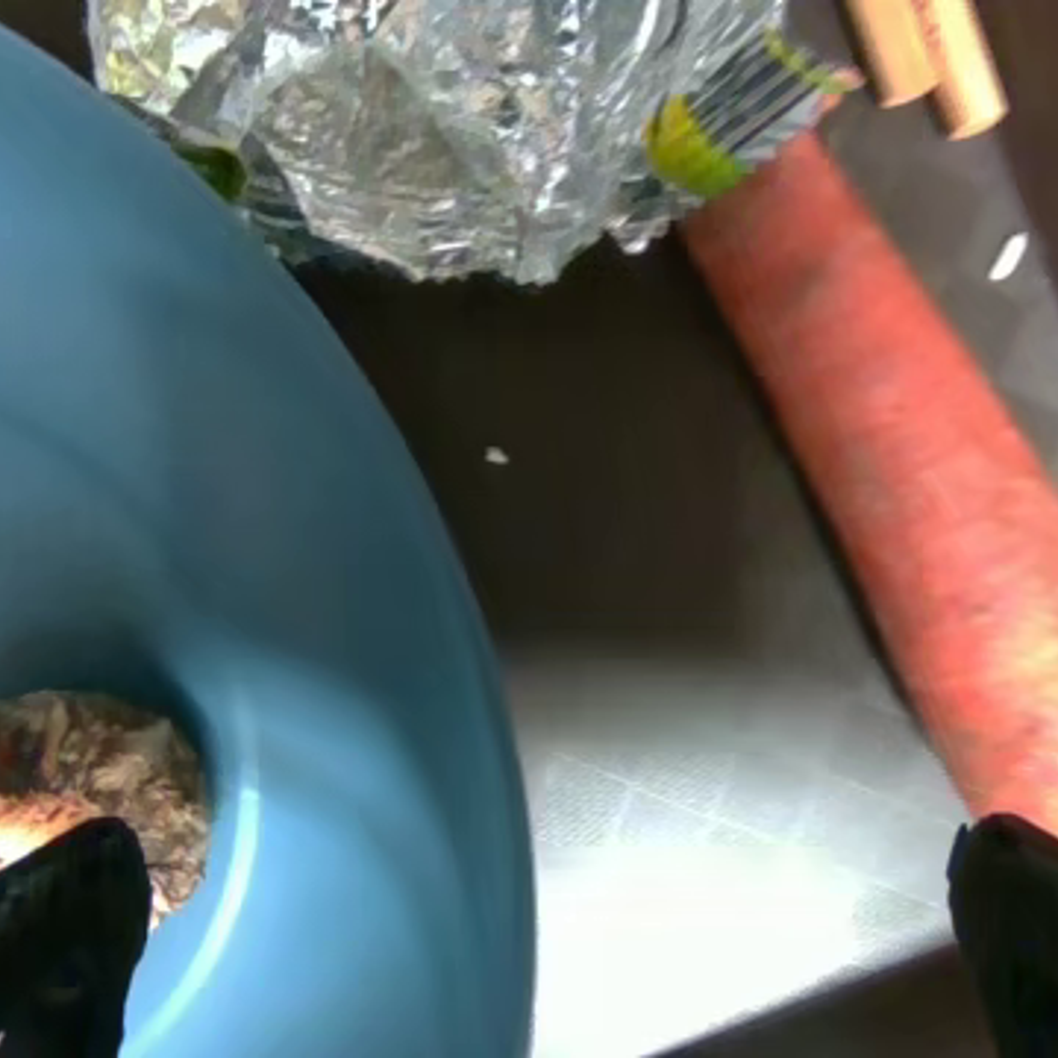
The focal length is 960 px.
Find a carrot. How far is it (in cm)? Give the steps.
Location: (1047, 706)
Endpoints: (862, 582), (1048, 481)
Span in pixels = √((1048 - 862)² + (582 - 481)²) = 212 px
Real span ≈ 2.5 cm
Distance = focal length × real span / span in pixels = 960 × 2.5 / 212 = 11.3 cm
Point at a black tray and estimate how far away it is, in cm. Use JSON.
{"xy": [745, 806], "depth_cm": 14.3}
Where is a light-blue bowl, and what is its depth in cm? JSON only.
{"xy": [7, 459], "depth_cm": 13.2}
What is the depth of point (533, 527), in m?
0.14
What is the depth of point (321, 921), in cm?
13.2
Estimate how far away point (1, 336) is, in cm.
12.2
